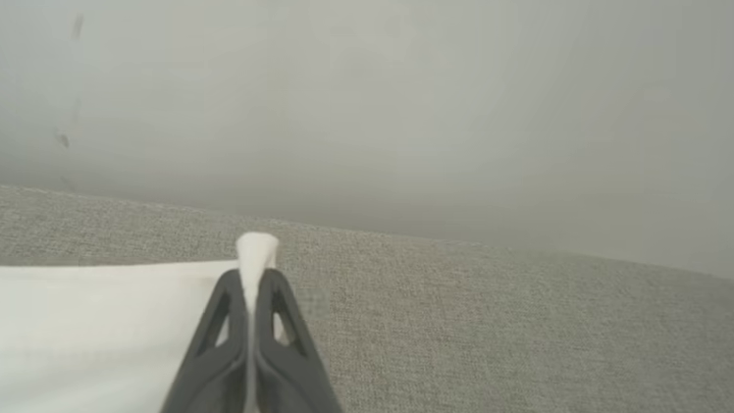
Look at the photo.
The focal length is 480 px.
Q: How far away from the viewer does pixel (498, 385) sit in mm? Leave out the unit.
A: 190
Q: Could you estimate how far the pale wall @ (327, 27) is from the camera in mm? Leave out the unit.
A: 264
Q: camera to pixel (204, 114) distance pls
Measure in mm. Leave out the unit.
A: 300
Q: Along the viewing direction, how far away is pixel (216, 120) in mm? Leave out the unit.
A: 304
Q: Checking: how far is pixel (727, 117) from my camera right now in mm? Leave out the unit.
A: 320
